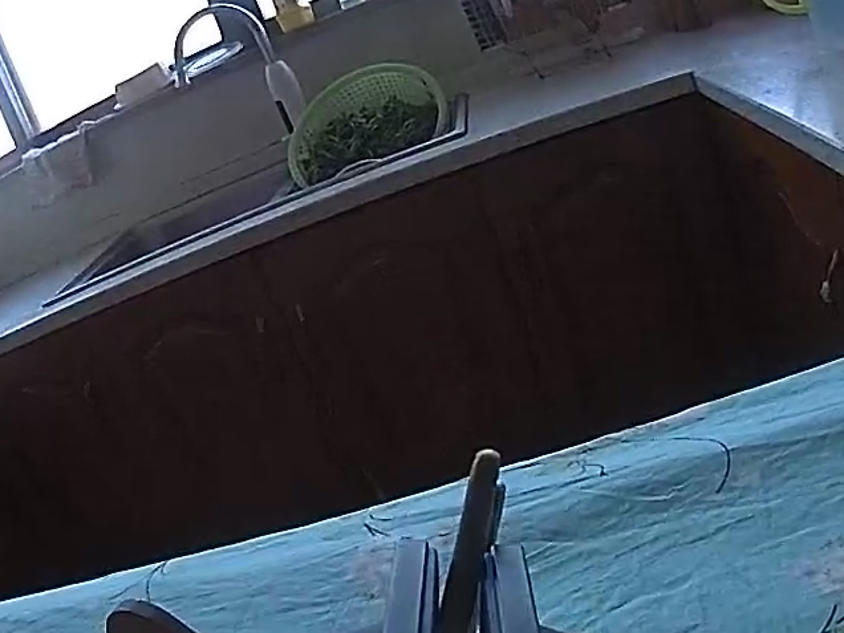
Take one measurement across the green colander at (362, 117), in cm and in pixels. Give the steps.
True size: about 28.1 cm
Edge pixels: (288, 146), (439, 87)
Size in pixels = sqrt((439 - 288)^2 + (146 - 87)^2) = 162 px
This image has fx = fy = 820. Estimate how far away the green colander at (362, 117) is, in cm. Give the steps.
Depth = focal length * true size / size in pixels = 820 * 28.1 / 162 = 142.2 cm
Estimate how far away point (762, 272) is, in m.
1.034
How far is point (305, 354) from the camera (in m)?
1.242
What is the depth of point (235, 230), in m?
1.182
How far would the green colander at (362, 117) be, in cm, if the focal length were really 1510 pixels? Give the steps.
Depth = focal length * true size / size in pixels = 1510 * 28.1 / 162 = 261.9 cm
